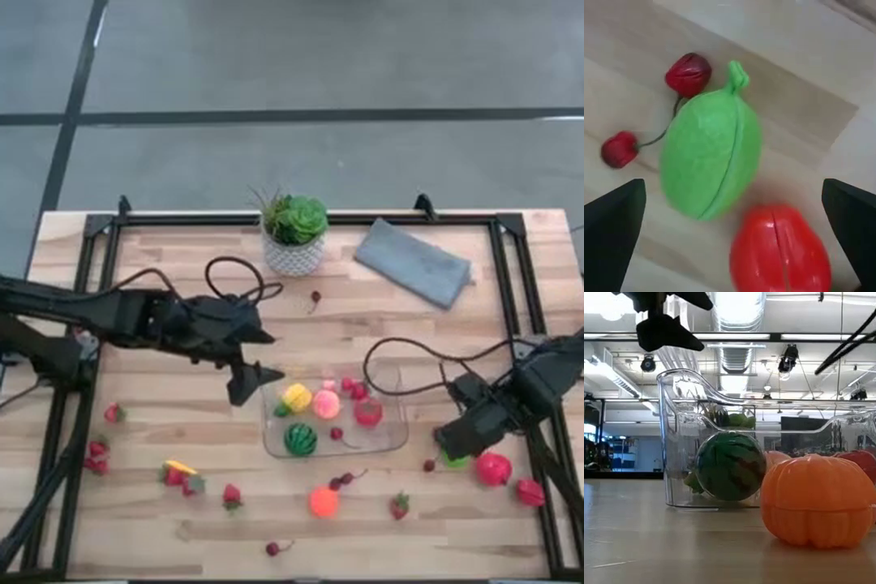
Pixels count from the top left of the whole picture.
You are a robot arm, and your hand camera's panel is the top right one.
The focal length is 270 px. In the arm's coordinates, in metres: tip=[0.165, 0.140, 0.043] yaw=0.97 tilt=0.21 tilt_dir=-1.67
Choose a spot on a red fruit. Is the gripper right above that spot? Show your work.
Red fruit: pixel (779, 247)
Spot straight below the gripper: (745, 175)
Offset right in the picture ~ 0.020 m
Offset up in the picture ~ -0.047 m
Picture right, in the arm's axes = (cos(yaw), sin(yaw)) = (cos(0.97), sin(0.97)) = (0.565, 0.825)
Picture up, in the arm's axes = (-sin(yaw), cos(yaw)) = (-0.825, 0.565)
Move = offset right * picture right + offset up * picture up = 0.020 * (0.565, 0.825) + (-0.047) * (-0.825, 0.565) = (0.050, -0.010) m
Goal = tip + move = (0.165, 0.140) + (0.050, -0.010) = (0.215, 0.130) m
Length of the move = sqrt(0.050**2 + (-0.010)**2) = 0.051 m
Lined up (within 0.02 m)? 0.051 >= 0.02, so no
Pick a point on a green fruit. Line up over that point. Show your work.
Green fruit: pixel (710, 154)
Spot straight below the gripper: (745, 175)
Offset right in the picture ~ -0.015 m
Offset up in the picture ~ 0.010 m
Picture right, in the arm's axes = (cos(yaw), sin(yaw)) = (cos(0.97), sin(0.97)) = (0.565, 0.825)
Picture up, in the arm's axes = (-sin(yaw), cos(yaw)) = (-0.825, 0.565)
Move = offset right * picture right + offset up * picture up = -0.015 * (0.565, 0.825) + 0.010 * (-0.825, 0.565) = (-0.017, -0.007) m
Goal = tip + move = (0.165, 0.140) + (-0.017, -0.007) = (0.148, 0.133) m
Length of the move = sqrt((-0.017)**2 + (-0.007)**2) = 0.018 m
Already lined up (within 0.02 m)? 0.018 < 0.02, so yes
